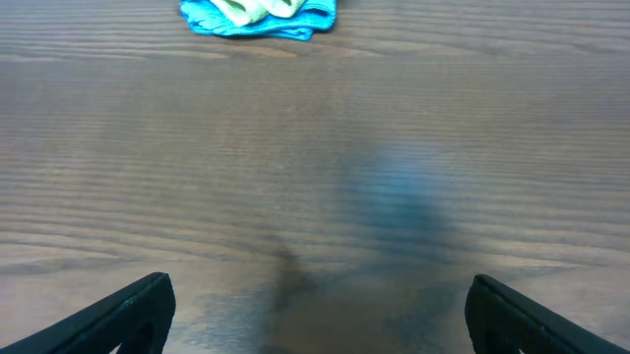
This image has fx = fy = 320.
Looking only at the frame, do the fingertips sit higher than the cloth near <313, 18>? No.
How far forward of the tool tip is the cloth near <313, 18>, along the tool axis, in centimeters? Around 24.0 cm forward.
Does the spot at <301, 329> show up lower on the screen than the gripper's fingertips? Yes.
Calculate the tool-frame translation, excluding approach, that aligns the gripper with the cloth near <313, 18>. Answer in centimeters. Move 0.3 cm left and 7.5 cm up.
